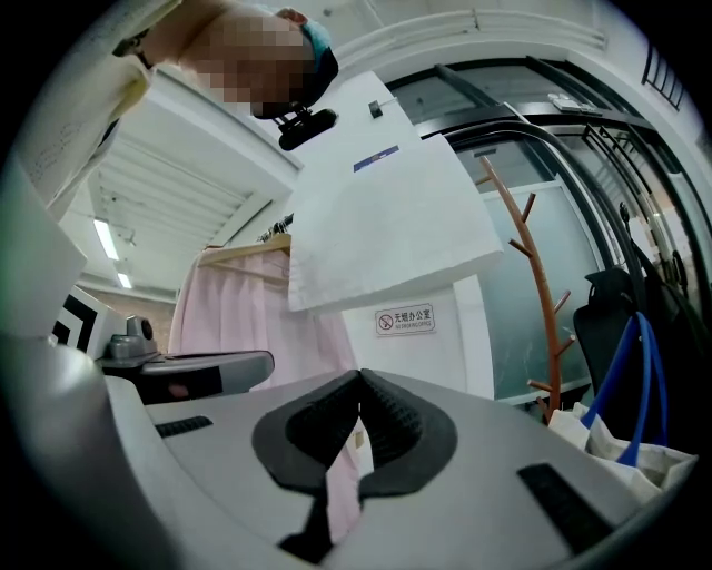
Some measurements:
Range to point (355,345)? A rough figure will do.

Around 76 centimetres.

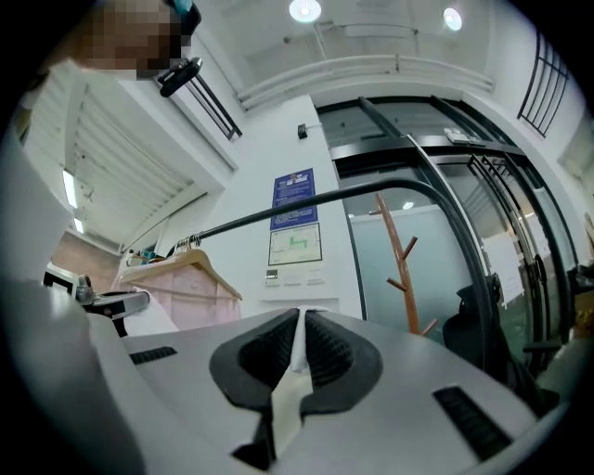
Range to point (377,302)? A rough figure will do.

Around 81 centimetres.

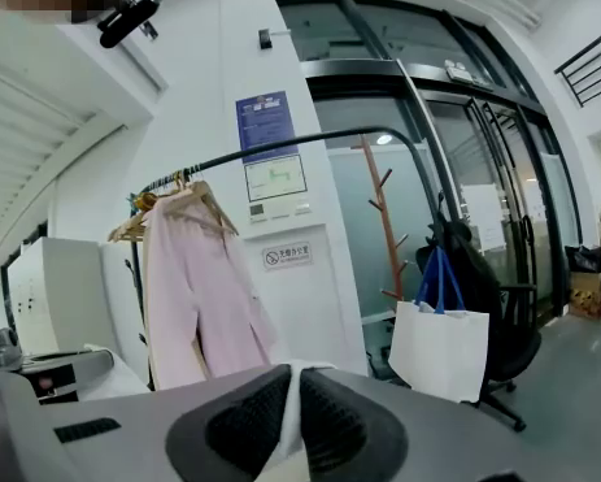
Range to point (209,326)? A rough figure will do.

Around 41 centimetres.

